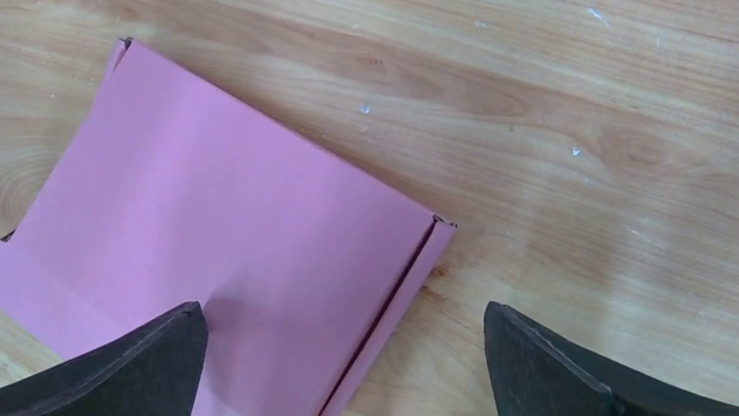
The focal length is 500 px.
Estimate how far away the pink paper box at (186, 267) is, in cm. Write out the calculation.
Real size: about 12.2 cm
Edge pixels: (45, 185), (364, 371)
Apparent size = sqrt((364 - 45)^2 + (371 - 185)^2) = 369 px
Distance from the camera = focal length * real size / apparent size = 500 * 12.2 / 369 = 16.5 cm
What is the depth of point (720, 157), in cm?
14.2
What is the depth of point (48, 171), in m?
0.216
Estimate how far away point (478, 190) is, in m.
0.163
